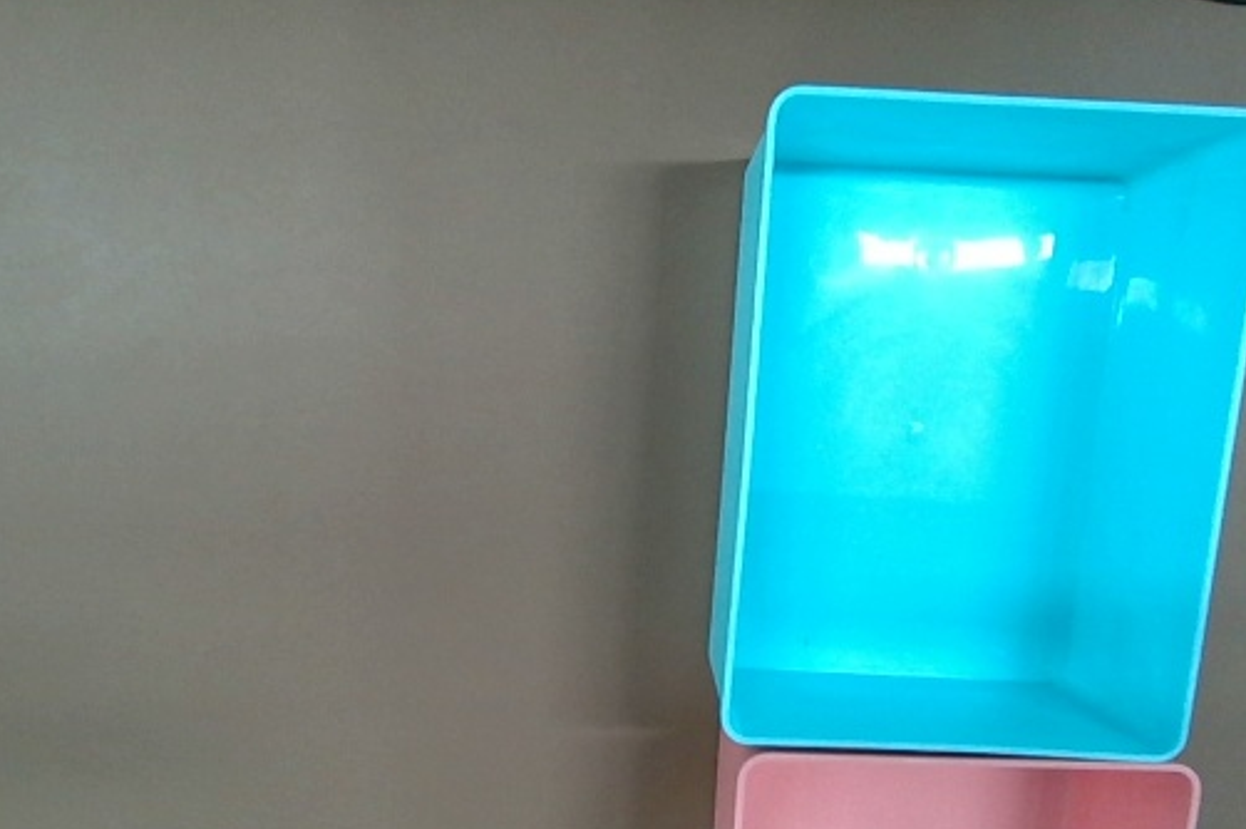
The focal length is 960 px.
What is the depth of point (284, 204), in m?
0.549
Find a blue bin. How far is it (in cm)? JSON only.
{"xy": [996, 294], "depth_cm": 55.7}
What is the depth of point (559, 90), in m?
0.539
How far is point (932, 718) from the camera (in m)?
0.529
